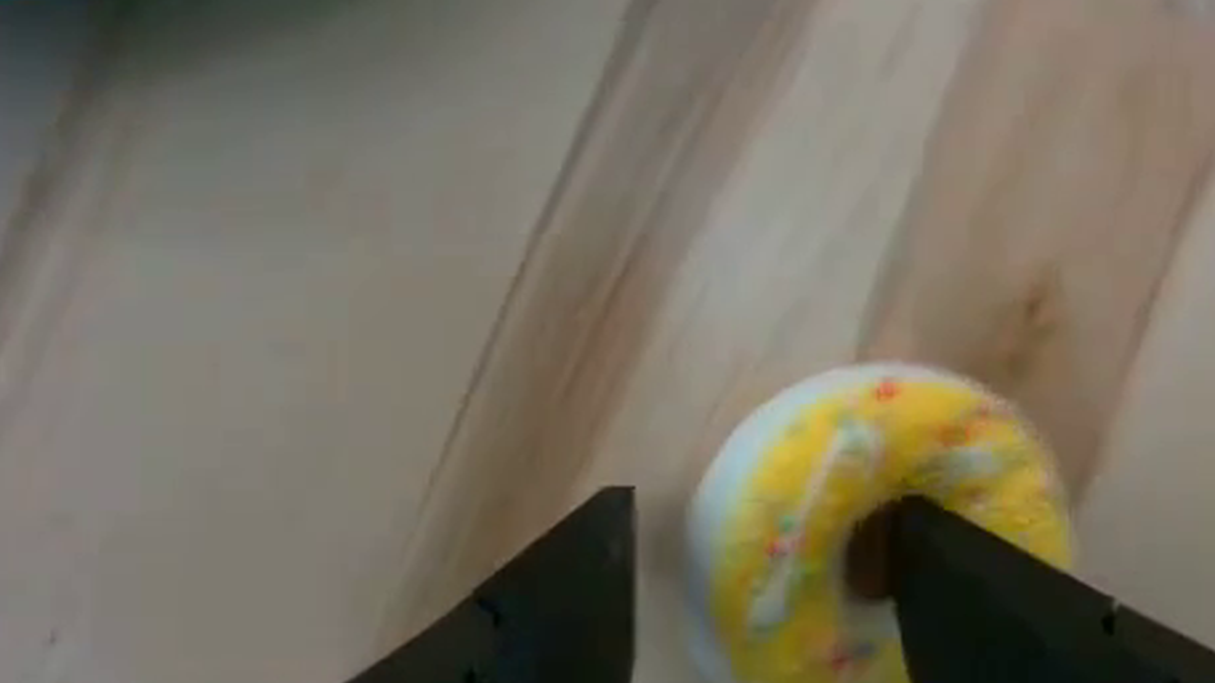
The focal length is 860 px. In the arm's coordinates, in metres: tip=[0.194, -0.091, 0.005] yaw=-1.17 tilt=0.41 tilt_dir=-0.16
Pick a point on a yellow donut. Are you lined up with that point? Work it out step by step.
Yellow donut: at (883, 556)
Going straight down, the gripper lands at: (776, 533)
Error right in the image ≈ 0.012 m
Error up in the image ≈ -0.003 m
Image right, in the arm's axes = (cos(yaw), sin(yaw)) = (cos(-1.17), sin(-1.17)) = (0.390, -0.921)
Image up, in the arm's axes = (-sin(yaw), cos(yaw)) = (0.921, 0.390)
Move = error right × image right + error up × image up = 0.012 × (0.390, -0.921) + (-0.003) × (0.921, 0.390) = (0.002, -0.012) m
Goal = tip + move = (0.194, -0.091) + (0.002, -0.012) = (0.196, -0.103) m
Distance to move = √(0.002² + (-0.012)²) = 0.012 m
Lined up (within 0.02 m)? 0.012 < 0.02, so yes
